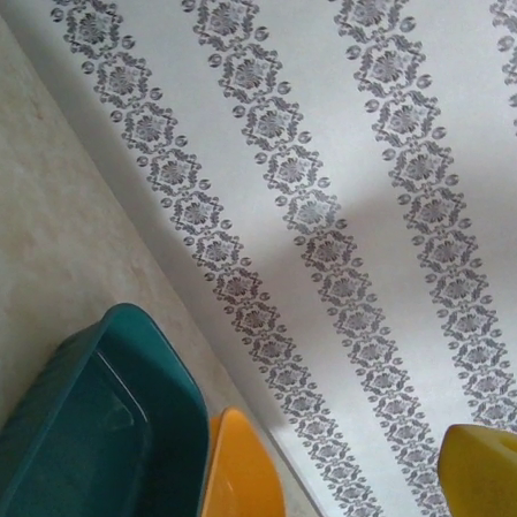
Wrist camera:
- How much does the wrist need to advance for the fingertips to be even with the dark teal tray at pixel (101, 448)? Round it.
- 8 inches
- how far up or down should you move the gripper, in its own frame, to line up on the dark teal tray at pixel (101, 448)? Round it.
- Down 9 inches
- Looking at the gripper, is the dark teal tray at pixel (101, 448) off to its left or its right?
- Left
